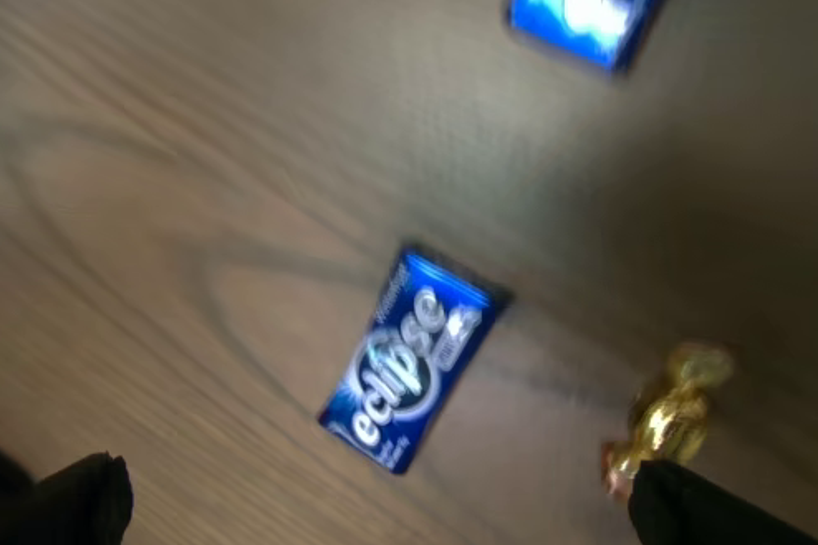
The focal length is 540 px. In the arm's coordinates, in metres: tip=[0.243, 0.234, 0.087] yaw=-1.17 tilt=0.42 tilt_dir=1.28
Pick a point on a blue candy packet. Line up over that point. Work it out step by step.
Blue candy packet: at (409, 358)
Where the gripper would land: (472, 335)
Error right in the picture ≈ -0.021 m
Error up in the picture ≈ -0.011 m
Picture right, in the arm's axes = (cos(yaw), sin(yaw)) = (cos(-1.17), sin(-1.17)) = (0.390, -0.921)
Picture up, in the arm's axes = (-sin(yaw), cos(yaw)) = (0.921, 0.390)
Move = error right × picture right + error up × picture up = -0.021 × (0.390, -0.921) + (-0.011) × (0.921, 0.390) = (-0.018, 0.015) m
New position = tip + move = (0.243, 0.234) + (-0.018, 0.015) = (0.225, 0.249) m
Length of the move = √((-0.018)² + 0.015²) = 0.023 m
Lined up to begin with (within 0.02 m)? 0.023 ≥ 0.02, so no
